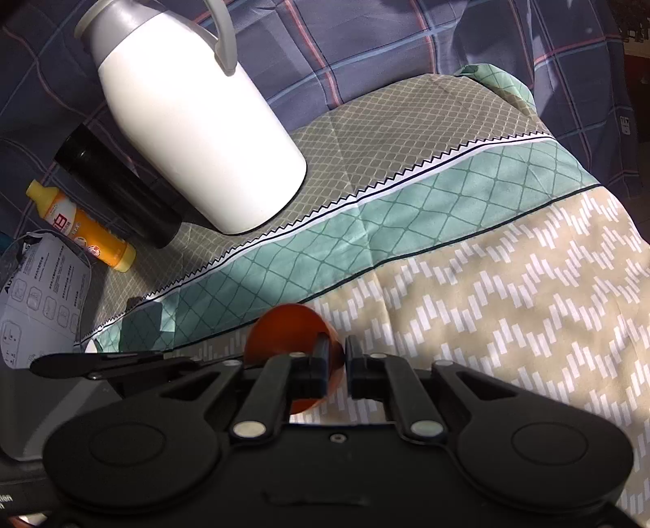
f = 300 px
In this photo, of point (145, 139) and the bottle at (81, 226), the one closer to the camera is point (145, 139).
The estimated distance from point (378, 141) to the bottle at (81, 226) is 18.3 inches.
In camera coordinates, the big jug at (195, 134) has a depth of 9.5 inches.
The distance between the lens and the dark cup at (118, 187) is 13.0 inches.
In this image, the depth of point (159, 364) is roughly 5.6 inches.
